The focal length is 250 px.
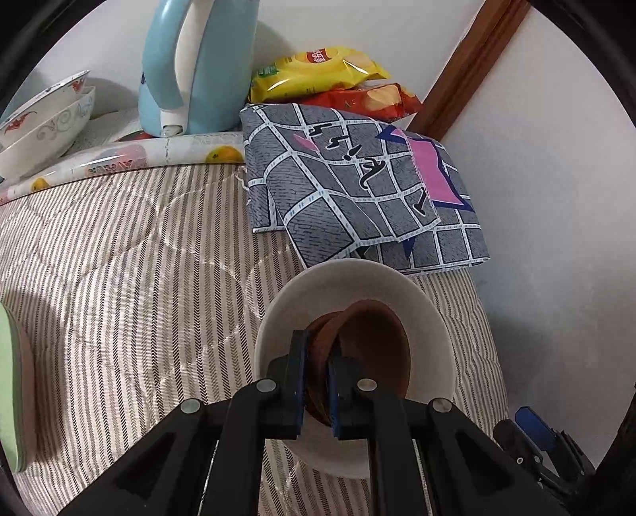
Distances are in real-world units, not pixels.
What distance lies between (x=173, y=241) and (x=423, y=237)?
0.24m

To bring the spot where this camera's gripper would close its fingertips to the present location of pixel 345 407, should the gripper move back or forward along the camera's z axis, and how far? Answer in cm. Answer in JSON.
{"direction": "back", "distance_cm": 6.3}

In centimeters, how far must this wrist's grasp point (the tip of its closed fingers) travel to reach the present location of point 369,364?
3.5

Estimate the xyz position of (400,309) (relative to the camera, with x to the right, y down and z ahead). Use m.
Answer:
(0.057, 0.022, 0.153)

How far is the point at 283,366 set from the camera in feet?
0.29

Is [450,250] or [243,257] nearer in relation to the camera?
[243,257]

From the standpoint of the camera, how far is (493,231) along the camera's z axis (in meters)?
0.33

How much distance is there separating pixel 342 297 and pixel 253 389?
0.09 metres

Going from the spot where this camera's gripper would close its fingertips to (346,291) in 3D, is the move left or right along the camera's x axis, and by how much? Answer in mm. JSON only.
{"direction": "right", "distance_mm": 20}

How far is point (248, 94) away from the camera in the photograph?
233mm

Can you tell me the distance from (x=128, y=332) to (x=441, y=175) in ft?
1.13

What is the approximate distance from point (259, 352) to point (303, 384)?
0.101 ft

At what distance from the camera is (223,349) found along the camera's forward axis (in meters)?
0.15

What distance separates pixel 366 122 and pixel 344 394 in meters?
0.24

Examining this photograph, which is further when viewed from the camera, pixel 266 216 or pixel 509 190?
pixel 509 190

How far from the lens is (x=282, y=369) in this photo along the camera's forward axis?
0.288 ft

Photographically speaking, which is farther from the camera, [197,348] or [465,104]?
[465,104]

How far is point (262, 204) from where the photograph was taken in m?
0.19

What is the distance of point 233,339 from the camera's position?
155mm

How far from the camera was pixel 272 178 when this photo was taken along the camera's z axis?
164mm

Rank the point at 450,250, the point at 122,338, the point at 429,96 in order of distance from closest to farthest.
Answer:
the point at 122,338
the point at 450,250
the point at 429,96

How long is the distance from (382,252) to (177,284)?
0.579 feet

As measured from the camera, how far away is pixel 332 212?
0.15 m

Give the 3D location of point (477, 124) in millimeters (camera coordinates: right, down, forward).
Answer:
(304, -284, 312)

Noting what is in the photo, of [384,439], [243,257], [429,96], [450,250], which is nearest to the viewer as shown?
[384,439]

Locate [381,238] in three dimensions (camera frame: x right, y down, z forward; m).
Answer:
(0.048, -0.027, 0.171)

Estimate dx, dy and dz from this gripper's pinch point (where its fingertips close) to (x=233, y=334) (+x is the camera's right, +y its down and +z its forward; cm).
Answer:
(-5.4, 0.5, 2.7)
